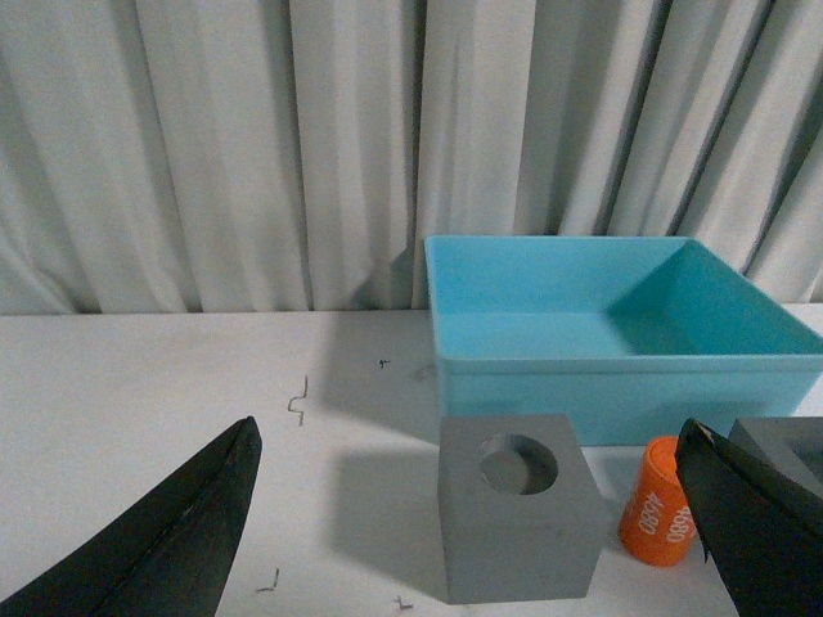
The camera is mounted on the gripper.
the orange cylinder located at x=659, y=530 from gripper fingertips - 30 cm.
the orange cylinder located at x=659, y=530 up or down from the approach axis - Down.
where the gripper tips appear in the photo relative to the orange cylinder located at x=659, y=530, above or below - Above.
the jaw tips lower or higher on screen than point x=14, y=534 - Higher.
